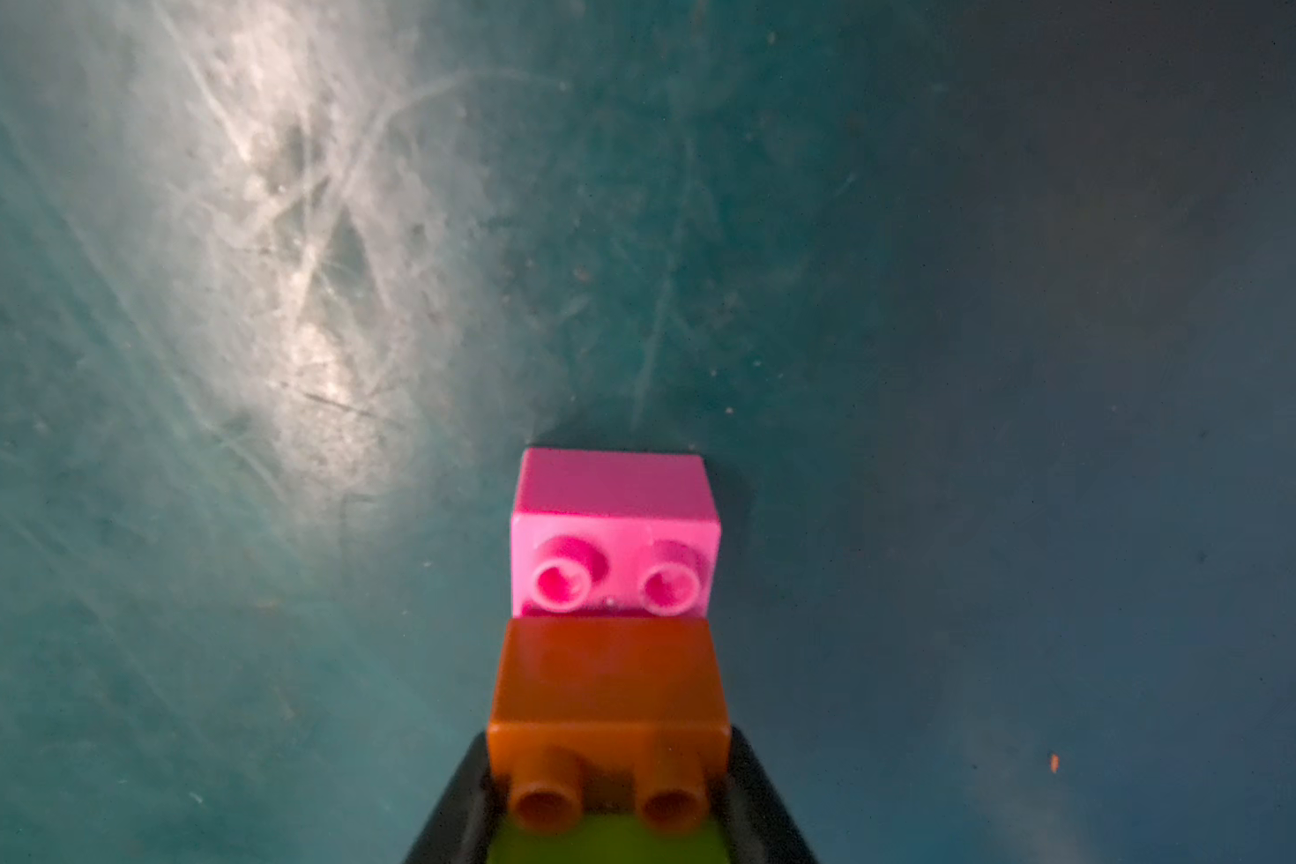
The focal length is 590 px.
Query: In the real world, how wide is the pink brick seen at column 616, row 526? No need to be exact. Reply in plain English.
Result: To fit around the pink brick seen at column 616, row 526, the fingers should spread 31 mm.
Query: Please report the distance between the lens and the green table seen at column 117, row 398. No need to be exact. Reply in plain English.
Result: The camera sees the green table seen at column 117, row 398 at a depth of 100 mm.
Query: The pink brick seen at column 616, row 526 is how far from the camera? No need to be exact. Reply in plain English.
Result: Judging by eye, the pink brick seen at column 616, row 526 is 88 mm from the camera.
Query: What is the depth value of the orange brick seen at column 607, row 690? No need to be exact. Reply in plain English.
Result: From the viewpoint of this photo, the orange brick seen at column 607, row 690 is 81 mm away.
